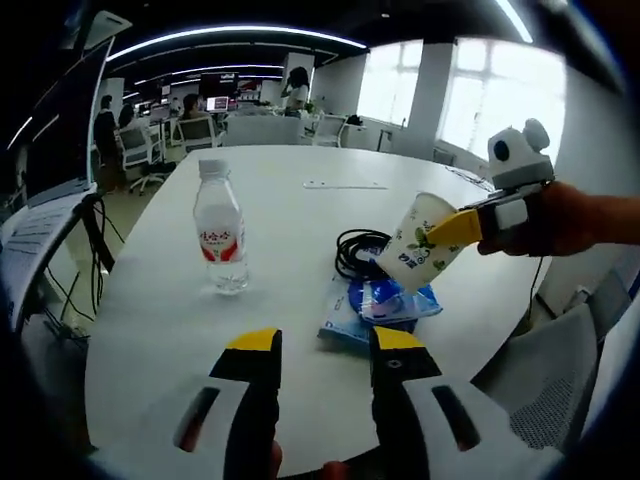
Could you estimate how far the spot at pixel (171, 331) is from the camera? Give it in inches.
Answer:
7.3
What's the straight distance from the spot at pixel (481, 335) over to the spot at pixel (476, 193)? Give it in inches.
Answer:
40.9
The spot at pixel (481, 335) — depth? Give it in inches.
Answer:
9.3
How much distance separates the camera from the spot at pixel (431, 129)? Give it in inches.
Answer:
99.5
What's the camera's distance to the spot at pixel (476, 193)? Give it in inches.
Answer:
38.1
